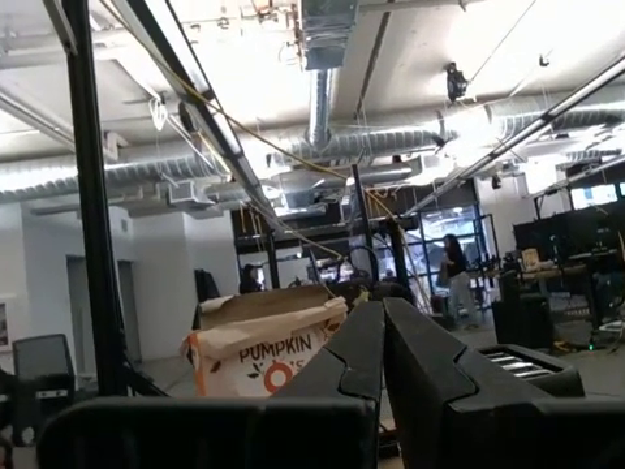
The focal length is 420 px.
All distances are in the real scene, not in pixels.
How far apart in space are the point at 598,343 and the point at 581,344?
0.18m

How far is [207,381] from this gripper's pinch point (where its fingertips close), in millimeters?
492

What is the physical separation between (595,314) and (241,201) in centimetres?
438.4

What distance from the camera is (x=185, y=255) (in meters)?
5.48

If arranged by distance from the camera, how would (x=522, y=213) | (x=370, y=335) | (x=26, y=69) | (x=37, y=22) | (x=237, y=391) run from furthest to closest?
(x=522, y=213) → (x=26, y=69) → (x=37, y=22) → (x=237, y=391) → (x=370, y=335)

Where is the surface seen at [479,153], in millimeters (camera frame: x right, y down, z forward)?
(2078, -1008, 5097)

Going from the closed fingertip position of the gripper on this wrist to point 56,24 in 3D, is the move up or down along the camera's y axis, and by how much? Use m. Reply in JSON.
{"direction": "up", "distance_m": 0.379}

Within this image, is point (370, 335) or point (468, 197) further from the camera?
point (468, 197)

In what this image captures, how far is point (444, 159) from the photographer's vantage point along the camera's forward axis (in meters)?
5.33

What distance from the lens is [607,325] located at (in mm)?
4417

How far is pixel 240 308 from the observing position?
0.61 metres

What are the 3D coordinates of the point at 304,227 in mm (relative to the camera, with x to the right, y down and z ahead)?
(-94, -88, 5356)

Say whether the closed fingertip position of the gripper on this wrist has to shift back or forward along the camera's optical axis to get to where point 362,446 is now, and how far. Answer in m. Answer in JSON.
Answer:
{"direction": "back", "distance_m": 0.071}

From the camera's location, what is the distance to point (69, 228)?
5506 millimetres

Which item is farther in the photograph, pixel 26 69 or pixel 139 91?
pixel 139 91

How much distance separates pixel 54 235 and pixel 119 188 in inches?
45.73

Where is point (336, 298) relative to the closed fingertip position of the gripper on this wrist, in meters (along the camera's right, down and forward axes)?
(0.016, 0.070, 0.480)

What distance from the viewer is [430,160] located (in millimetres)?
5358

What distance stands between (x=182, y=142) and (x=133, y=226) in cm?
172.9

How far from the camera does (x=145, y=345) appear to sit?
5.39 metres

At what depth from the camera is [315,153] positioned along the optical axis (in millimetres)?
4721

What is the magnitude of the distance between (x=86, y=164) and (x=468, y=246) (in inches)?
201.59

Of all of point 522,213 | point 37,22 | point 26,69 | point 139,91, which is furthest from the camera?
point 522,213

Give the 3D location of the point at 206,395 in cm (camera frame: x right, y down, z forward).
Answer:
(-13.3, 20.4, 54.4)

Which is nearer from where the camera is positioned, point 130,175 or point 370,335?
point 370,335

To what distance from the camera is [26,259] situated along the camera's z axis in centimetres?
478.3

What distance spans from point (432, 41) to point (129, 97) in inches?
103.63
